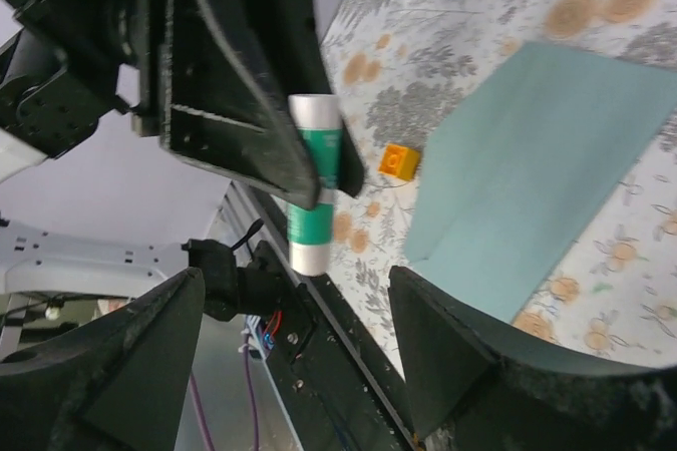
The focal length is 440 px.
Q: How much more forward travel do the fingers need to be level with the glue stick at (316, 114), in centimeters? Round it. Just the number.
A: 5
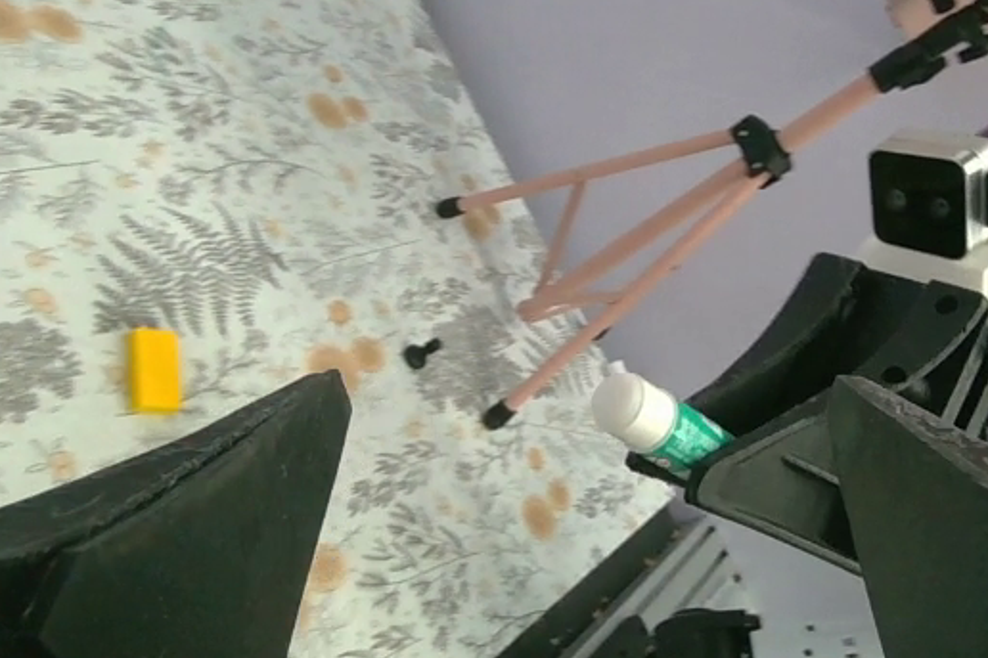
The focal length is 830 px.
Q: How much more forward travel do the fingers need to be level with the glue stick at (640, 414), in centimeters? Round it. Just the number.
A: 3
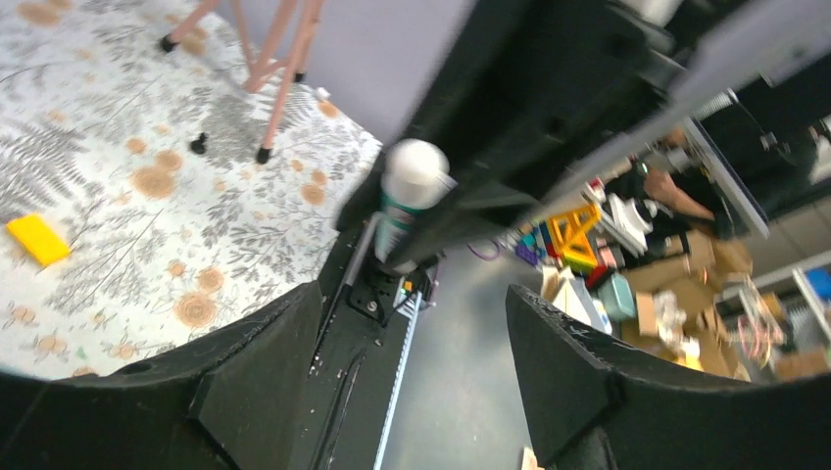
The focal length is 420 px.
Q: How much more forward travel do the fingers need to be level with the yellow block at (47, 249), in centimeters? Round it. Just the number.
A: 17
